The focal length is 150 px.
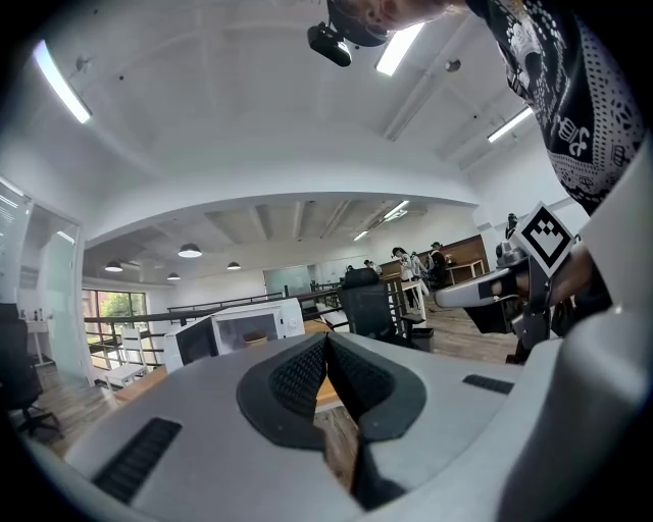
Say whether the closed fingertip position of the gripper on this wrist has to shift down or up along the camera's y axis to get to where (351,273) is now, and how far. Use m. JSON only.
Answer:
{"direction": "down", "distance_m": 0.102}

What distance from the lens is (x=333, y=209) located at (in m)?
5.27

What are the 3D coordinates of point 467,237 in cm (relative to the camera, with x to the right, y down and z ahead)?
(415.5, -61.3, 353.9)

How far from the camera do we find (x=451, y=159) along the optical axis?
9.353 feet

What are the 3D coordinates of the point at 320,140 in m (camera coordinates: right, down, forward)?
(-0.072, -1.809, 2.022)

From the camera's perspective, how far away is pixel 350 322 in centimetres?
135.9

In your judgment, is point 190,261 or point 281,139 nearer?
point 281,139

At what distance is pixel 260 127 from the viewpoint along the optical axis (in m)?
1.79

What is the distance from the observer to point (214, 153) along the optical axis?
1572 mm

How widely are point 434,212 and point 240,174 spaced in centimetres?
559.4

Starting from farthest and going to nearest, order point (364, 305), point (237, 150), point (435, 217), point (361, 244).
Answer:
point (361, 244) → point (435, 217) → point (237, 150) → point (364, 305)

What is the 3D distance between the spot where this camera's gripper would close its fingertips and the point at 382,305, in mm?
1474

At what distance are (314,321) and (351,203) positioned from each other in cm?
437.5

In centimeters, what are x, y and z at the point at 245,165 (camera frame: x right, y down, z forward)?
(-101.2, -116.9, 164.7)

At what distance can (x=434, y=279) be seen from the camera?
3739mm

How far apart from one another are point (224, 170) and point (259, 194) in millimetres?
611

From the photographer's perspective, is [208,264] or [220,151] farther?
[208,264]

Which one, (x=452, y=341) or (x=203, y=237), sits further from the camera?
(x=203, y=237)

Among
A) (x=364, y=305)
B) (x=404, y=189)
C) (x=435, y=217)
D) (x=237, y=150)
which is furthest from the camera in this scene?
(x=435, y=217)

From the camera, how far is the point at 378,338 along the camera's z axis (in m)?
1.34

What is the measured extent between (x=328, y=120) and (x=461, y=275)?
5.33m

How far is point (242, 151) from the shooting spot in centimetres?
167.4

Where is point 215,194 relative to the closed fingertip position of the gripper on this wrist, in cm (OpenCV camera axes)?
(-127.7, -79.3, 137.7)

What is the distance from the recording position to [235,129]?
5.532 feet

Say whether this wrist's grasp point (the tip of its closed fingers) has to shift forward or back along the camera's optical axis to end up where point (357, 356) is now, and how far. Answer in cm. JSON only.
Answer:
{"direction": "back", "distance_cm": 3.7}

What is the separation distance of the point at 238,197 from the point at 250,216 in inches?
141.82

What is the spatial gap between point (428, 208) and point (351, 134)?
4072mm
